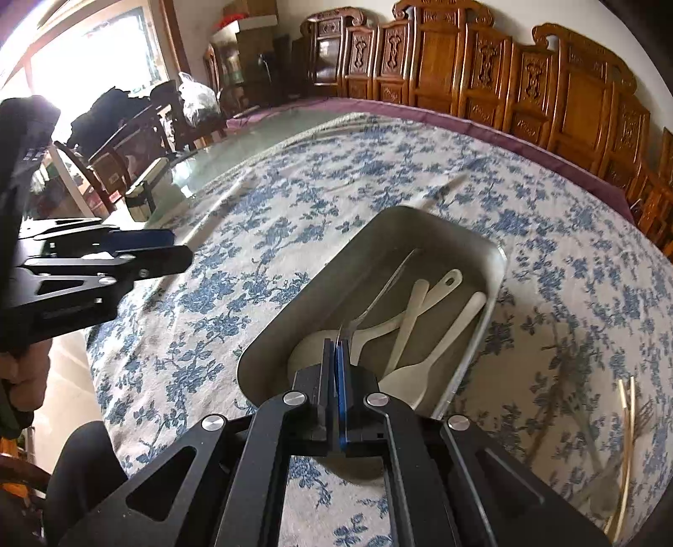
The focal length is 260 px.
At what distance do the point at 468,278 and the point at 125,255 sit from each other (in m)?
0.268

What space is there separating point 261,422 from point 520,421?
19.8 cm

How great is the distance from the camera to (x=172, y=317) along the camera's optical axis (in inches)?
9.75

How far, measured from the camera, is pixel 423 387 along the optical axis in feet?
0.566

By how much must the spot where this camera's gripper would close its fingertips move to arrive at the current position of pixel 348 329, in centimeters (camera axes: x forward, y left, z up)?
(8.3, -1.0, -0.1)

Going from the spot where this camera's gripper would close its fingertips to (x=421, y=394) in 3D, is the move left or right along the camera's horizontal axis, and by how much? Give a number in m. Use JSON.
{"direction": "right", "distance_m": 0.062}

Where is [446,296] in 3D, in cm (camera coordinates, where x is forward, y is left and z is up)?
(21.7, -10.0, -1.1)

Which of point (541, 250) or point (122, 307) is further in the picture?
point (122, 307)

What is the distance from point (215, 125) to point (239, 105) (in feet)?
0.678

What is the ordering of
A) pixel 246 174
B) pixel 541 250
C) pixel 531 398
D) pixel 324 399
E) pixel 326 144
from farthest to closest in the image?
pixel 326 144 > pixel 246 174 > pixel 541 250 > pixel 531 398 > pixel 324 399

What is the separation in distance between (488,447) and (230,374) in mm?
203

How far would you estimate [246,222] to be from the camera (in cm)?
33.4

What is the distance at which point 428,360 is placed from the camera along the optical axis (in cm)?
18.5

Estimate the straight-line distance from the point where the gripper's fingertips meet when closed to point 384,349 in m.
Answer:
0.083

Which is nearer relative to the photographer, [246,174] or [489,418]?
[489,418]

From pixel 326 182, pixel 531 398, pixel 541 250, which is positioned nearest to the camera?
pixel 531 398

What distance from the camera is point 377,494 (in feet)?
0.436

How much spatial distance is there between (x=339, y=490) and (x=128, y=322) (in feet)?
0.990

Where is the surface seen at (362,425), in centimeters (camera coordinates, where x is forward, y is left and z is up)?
(7.1, -0.9, -4.3)

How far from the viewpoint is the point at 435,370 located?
0.182m

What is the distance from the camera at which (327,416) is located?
7.6 cm

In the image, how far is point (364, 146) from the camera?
44.7 centimetres

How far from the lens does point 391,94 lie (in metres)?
1.054

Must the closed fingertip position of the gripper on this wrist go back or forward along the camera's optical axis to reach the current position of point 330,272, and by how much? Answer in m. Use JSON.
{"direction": "forward", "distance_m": 0.069}

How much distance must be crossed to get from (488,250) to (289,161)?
38.6 cm

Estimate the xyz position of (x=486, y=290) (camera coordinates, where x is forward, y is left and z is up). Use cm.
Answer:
(20.8, -13.8, -0.5)

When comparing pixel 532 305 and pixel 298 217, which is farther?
pixel 298 217
